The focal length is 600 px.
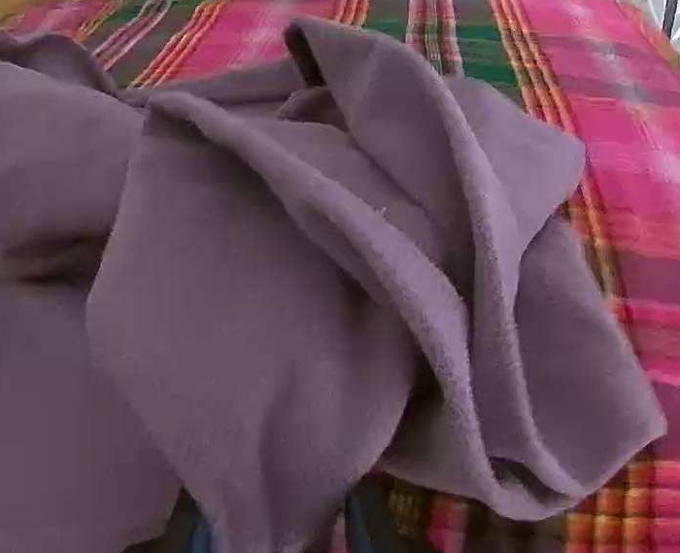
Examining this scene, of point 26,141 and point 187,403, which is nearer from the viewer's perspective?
point 187,403

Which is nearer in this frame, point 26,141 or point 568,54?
point 26,141

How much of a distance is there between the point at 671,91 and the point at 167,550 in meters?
0.448

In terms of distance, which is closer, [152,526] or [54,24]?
[152,526]

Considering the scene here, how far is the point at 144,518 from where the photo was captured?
0.524 ft

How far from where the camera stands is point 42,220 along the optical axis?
21.9cm

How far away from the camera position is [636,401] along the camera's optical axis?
173 mm

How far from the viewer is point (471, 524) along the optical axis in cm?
16.7

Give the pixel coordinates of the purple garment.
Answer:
[252, 277]

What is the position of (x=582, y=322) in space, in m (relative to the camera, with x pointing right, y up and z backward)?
(0.083, -0.014, -0.191)

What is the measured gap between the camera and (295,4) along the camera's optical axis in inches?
20.26

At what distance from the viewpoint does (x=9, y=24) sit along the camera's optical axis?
602mm

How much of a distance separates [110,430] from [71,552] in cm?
4.4

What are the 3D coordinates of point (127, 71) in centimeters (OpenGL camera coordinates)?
(-16.2, 16.4, -42.9)

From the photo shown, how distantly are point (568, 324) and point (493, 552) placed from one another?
0.079 m

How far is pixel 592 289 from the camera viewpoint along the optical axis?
201 mm

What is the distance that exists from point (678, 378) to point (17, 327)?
0.260 metres

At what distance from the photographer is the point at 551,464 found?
0.504 feet
